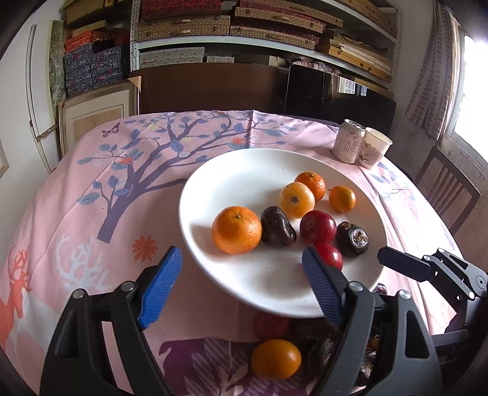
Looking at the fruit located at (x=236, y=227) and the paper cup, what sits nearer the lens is the fruit.
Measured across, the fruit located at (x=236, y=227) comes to 45 mm.
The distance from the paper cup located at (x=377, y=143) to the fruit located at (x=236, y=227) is 371 mm.
